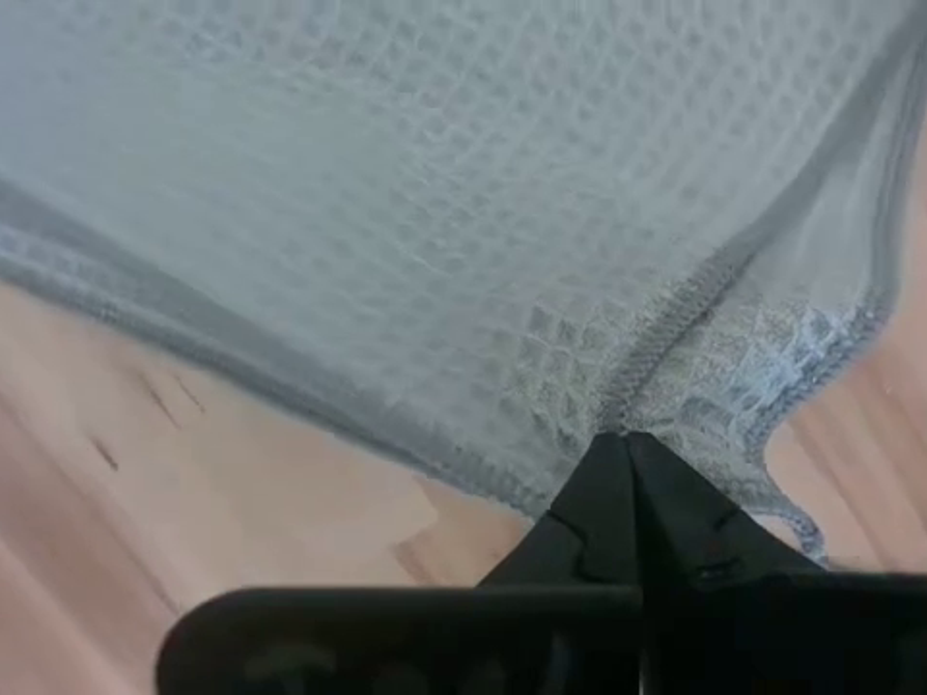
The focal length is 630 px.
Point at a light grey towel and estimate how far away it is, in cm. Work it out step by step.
Position in the image: (505, 222)
Endpoints: (2, 277), (895, 277)
Size in the image = 895 - 2 = 893 px
Real size ≈ 26.4 cm
Distance = focal length · real size / size in the image = 630 · 26.4 / 893 = 18.6 cm
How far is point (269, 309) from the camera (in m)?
0.183
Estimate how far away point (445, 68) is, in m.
0.170
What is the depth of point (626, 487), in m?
0.085
